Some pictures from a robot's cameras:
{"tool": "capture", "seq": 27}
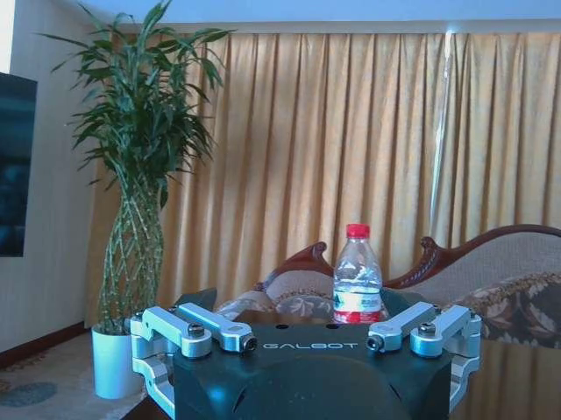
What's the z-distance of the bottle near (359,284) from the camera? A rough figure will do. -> ~0.5m
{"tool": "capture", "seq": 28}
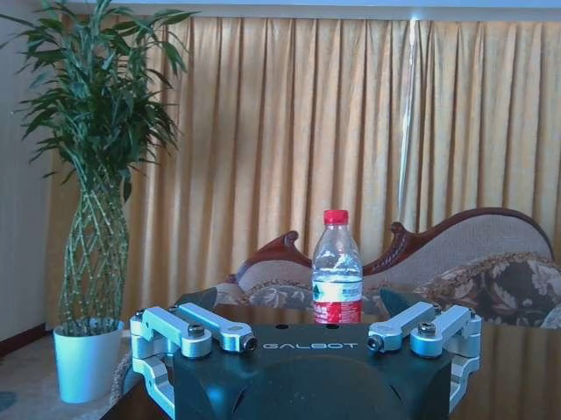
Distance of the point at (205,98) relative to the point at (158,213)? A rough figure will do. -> ~0.9m
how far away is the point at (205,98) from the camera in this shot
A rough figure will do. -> ~2.4m
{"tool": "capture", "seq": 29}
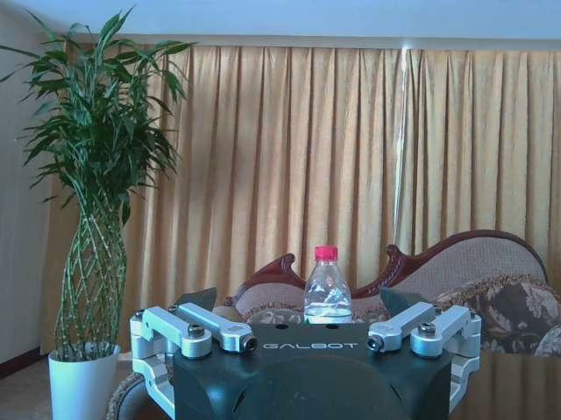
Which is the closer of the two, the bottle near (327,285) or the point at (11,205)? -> the bottle near (327,285)
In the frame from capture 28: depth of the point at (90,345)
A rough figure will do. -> ~1.7m
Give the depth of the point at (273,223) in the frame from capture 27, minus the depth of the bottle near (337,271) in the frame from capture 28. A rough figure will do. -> 2.1m
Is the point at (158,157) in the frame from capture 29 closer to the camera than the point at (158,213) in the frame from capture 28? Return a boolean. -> true
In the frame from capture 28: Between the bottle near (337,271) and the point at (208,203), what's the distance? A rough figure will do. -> ~2.1m
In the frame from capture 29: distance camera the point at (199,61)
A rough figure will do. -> ~2.5m
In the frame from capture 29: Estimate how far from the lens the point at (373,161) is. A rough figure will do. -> ~2.4m
